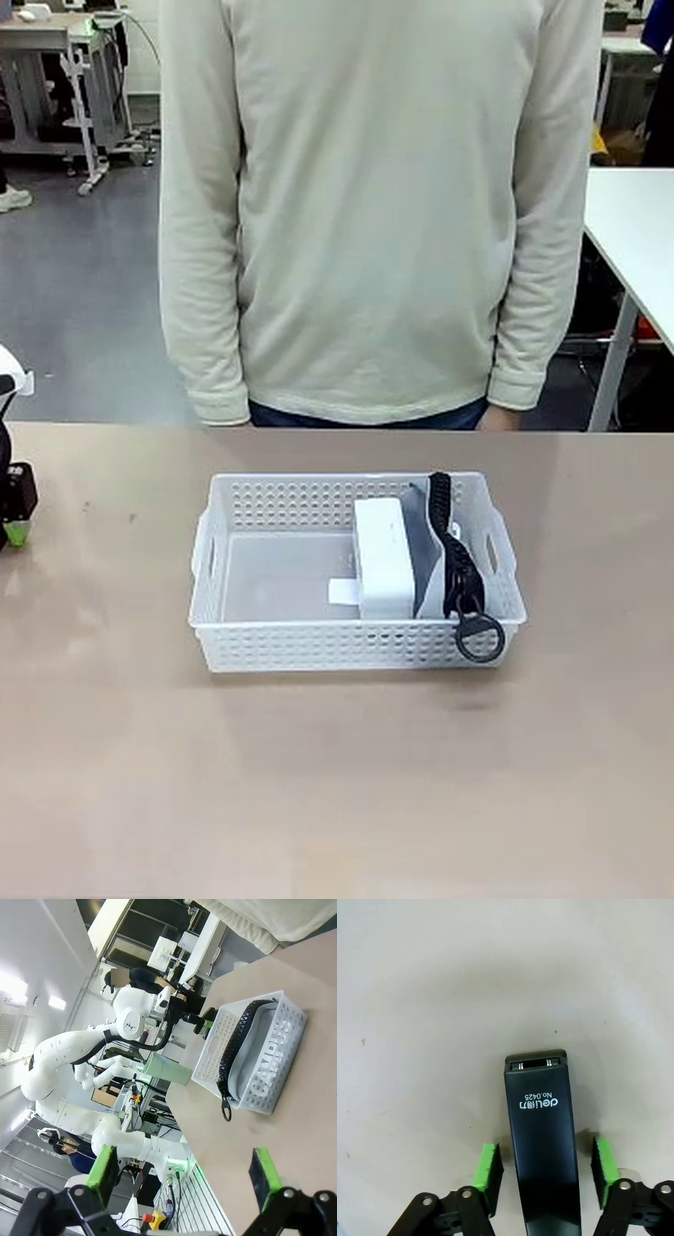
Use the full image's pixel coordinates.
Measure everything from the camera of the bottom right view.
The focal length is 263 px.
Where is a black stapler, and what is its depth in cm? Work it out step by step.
Pixel: (540, 1131)
Opposite edges: (514, 1150), (575, 1145)
Size in pixels = sqrt((575 - 514)^2 + (1150 - 1145)^2) = 61 px
Real size ≈ 2.8 cm
Depth = focal length * real size / size in pixels = 263 * 2.8 / 61 = 12.1 cm
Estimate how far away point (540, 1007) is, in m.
0.136
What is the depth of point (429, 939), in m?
0.128
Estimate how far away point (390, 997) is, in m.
0.137
